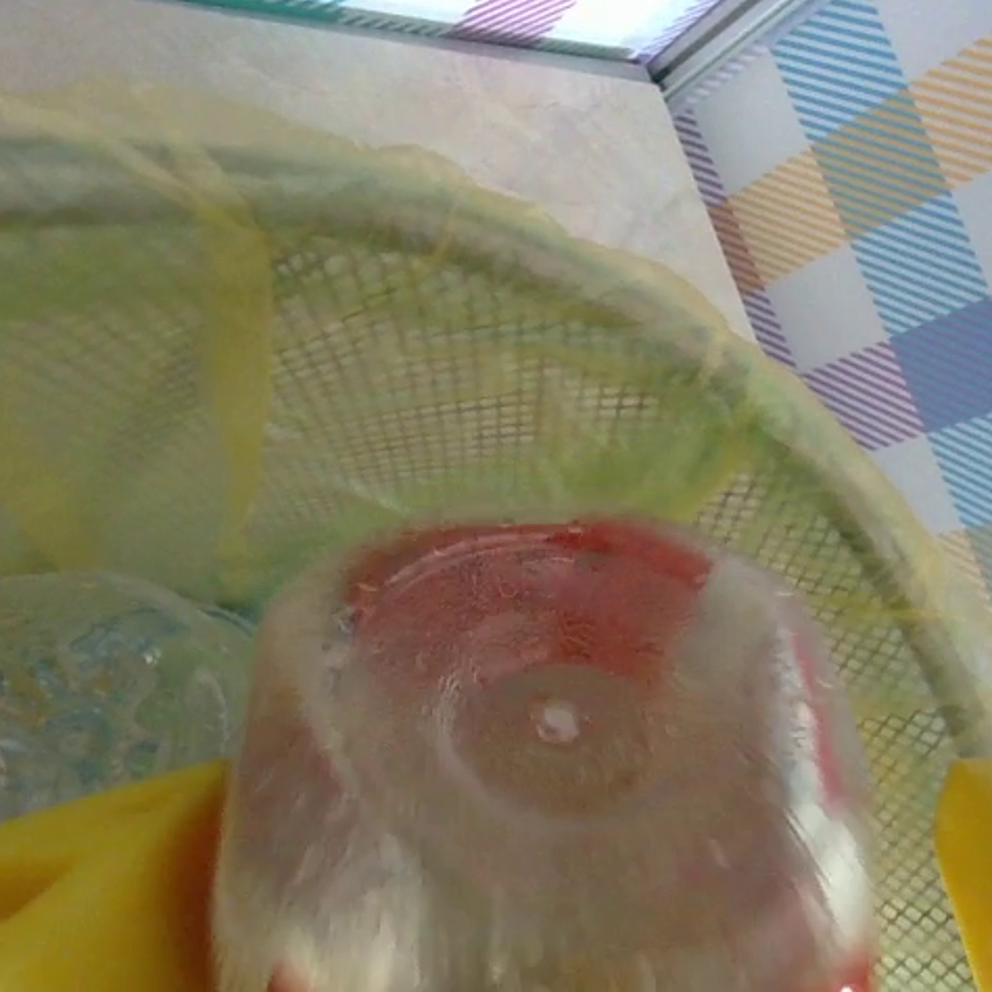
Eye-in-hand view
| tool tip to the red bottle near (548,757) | 1.6 centimetres |
